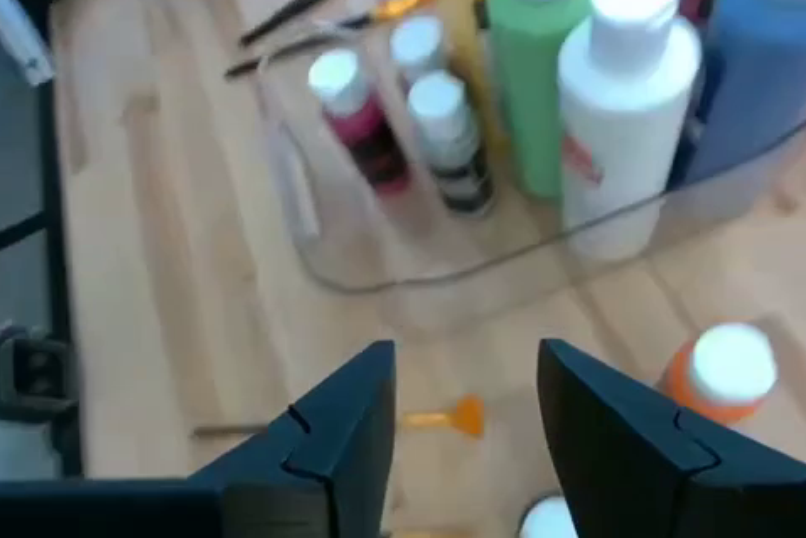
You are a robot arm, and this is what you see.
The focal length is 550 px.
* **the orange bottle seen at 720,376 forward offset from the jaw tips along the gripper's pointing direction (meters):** 0.065
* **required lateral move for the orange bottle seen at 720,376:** right
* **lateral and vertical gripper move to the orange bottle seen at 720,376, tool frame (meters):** right: 0.089, then down: 0.042
